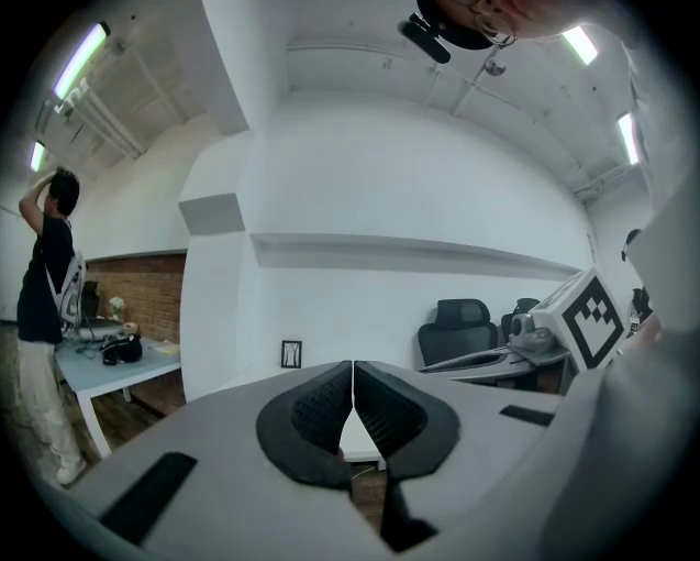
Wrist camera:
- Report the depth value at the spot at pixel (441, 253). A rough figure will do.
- 104 cm.
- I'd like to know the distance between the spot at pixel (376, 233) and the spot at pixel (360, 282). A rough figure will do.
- 29 cm.
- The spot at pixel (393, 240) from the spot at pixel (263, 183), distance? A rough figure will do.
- 85 cm.
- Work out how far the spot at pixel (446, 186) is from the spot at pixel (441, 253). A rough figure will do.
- 47 cm.
